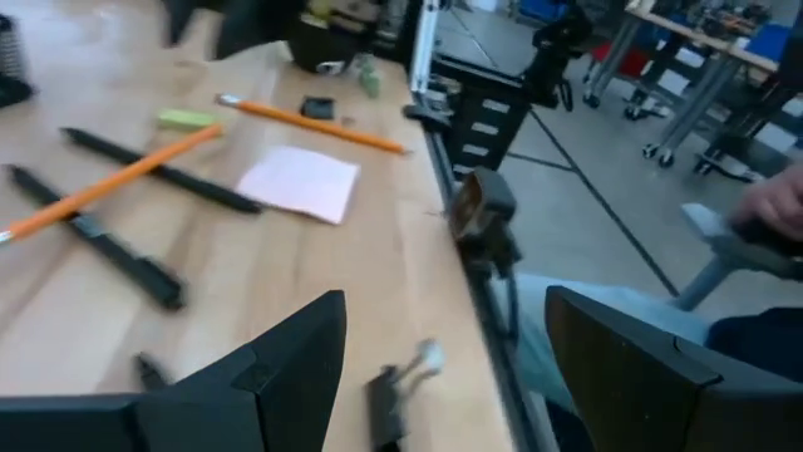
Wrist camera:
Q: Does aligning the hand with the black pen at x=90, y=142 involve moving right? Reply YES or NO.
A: NO
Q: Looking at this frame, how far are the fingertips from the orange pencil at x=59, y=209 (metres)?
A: 0.213 metres
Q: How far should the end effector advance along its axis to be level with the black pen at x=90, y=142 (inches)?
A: 6.8 inches
